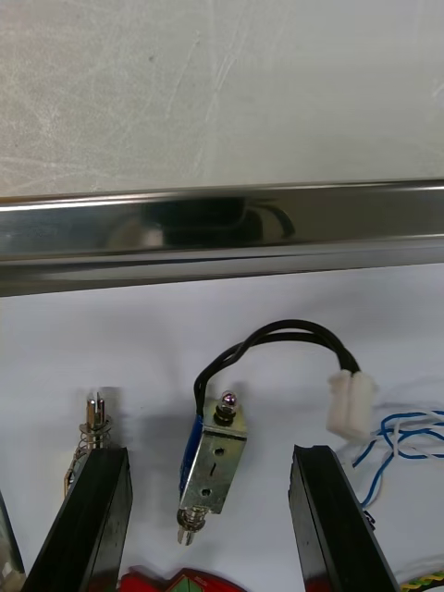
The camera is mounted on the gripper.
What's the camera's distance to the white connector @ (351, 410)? It's 0.120 metres away.
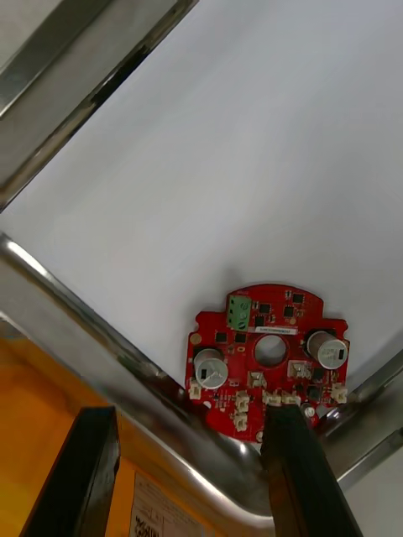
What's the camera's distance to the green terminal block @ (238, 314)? It's 0.175 metres away.
